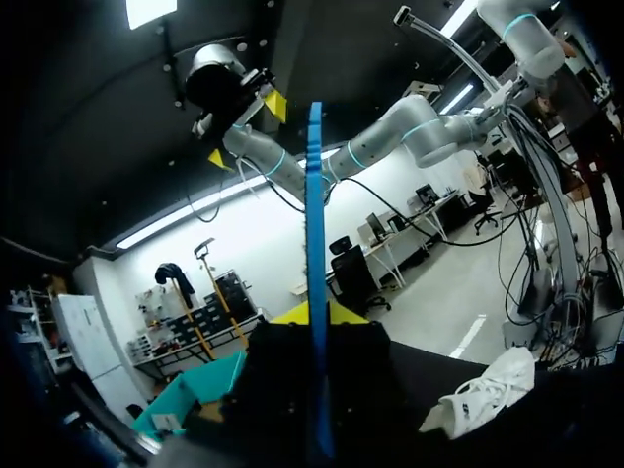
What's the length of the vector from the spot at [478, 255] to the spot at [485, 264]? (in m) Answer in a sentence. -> It's about 0.37 metres.
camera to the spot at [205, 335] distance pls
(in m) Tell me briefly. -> 2.31 metres.
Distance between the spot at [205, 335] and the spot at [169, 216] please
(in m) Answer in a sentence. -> I get 1.85 metres.
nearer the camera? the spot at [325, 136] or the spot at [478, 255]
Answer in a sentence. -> The spot at [478, 255] is in front.
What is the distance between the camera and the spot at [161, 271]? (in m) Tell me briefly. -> About 2.01 metres from the camera.
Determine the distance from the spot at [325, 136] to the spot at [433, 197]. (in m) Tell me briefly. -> Best guess: 2.57 metres.
